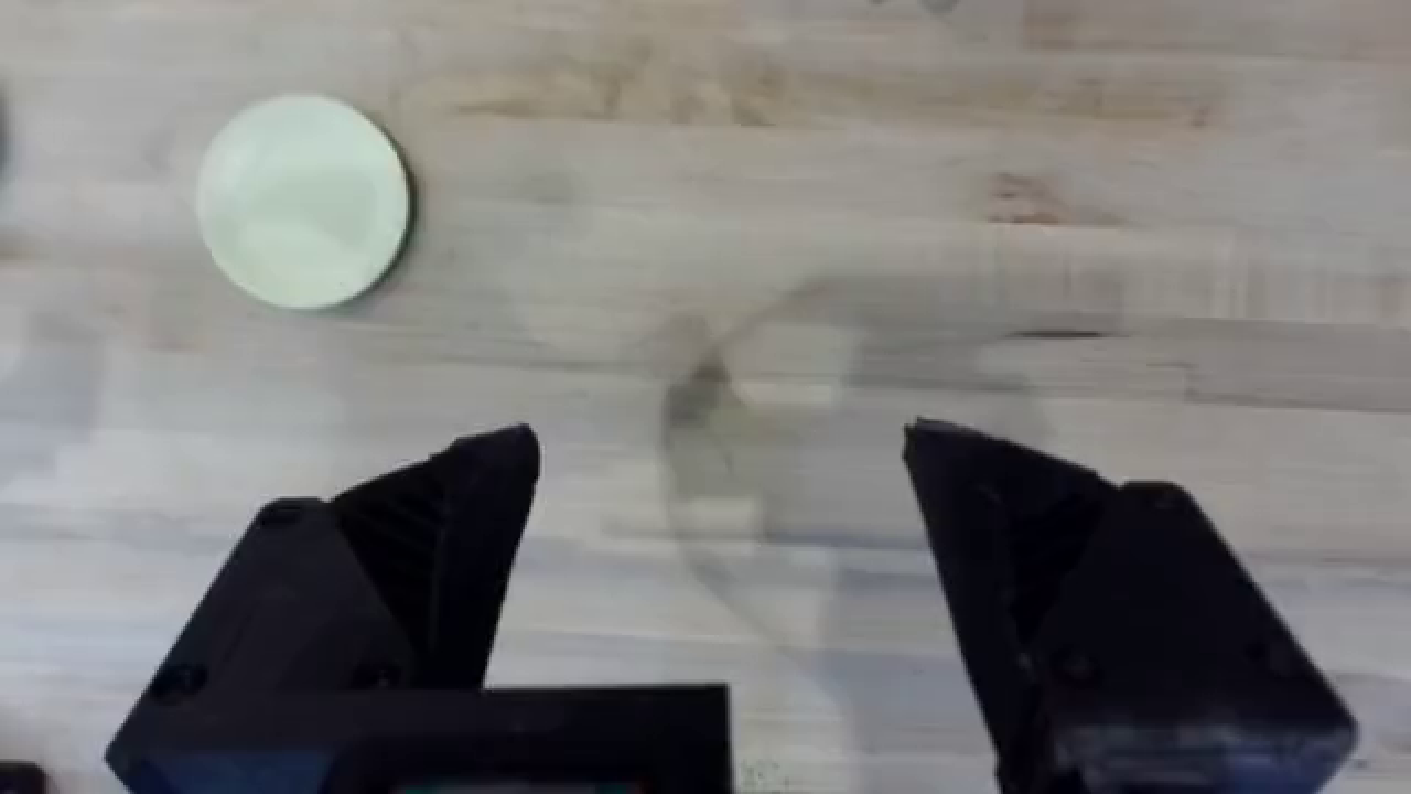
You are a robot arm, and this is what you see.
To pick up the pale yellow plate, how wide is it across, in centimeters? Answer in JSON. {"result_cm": 12.3}
